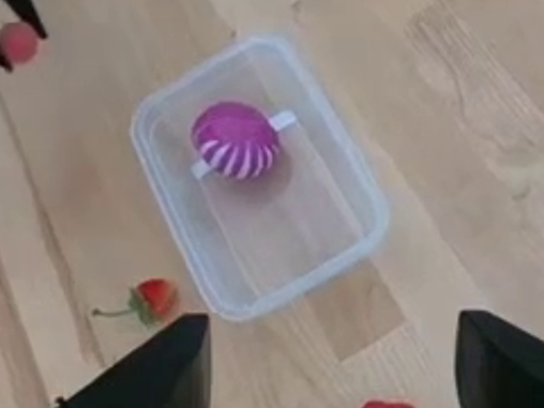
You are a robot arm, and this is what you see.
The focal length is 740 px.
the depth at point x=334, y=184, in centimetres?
about 48.9 centimetres
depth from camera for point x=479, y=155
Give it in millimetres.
about 468 millimetres
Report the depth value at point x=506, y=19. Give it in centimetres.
about 49.7 centimetres
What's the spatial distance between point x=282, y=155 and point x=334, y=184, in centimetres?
about 4.4 centimetres
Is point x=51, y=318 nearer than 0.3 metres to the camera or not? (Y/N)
N
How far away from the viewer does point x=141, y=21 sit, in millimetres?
about 587 millimetres
